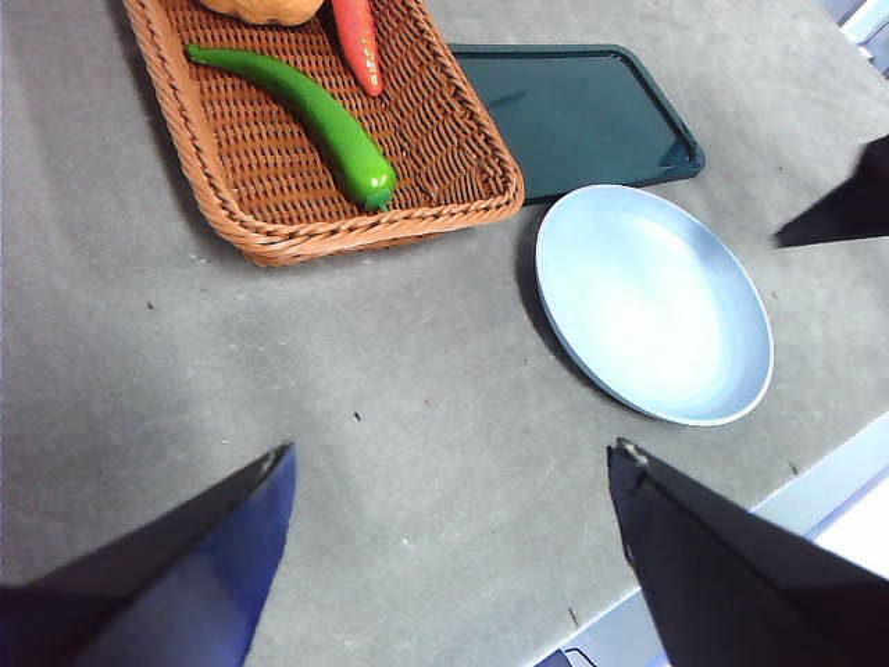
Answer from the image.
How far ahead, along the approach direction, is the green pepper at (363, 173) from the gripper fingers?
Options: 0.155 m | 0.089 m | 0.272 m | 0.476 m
0.272 m
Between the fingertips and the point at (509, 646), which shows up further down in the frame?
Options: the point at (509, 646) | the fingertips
the point at (509, 646)
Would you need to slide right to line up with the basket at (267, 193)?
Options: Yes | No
No
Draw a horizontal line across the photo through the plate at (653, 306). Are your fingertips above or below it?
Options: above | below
below
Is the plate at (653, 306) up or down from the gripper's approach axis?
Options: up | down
down
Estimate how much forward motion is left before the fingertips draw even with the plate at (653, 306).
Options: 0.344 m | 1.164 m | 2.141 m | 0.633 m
0.344 m
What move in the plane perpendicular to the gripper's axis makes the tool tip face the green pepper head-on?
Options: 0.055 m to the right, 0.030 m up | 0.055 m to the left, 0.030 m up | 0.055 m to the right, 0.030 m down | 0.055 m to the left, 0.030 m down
0.055 m to the left, 0.030 m up
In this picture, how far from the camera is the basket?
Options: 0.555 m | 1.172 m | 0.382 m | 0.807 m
0.382 m
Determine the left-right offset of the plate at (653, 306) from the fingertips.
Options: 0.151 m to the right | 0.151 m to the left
0.151 m to the right
